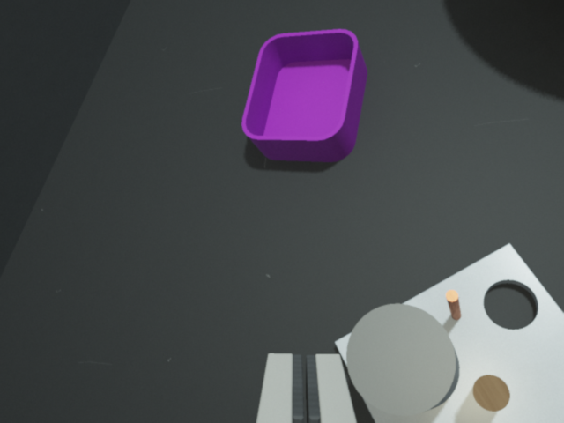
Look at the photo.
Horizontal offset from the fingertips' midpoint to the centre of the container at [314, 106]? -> 21.1cm.
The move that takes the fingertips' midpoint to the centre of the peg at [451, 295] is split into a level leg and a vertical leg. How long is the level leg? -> 5.3cm.
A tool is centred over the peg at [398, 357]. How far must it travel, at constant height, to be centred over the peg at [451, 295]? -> 3.8cm.
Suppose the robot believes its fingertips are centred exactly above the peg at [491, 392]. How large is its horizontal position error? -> 4.9cm.
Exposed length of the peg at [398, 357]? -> 6.8cm.
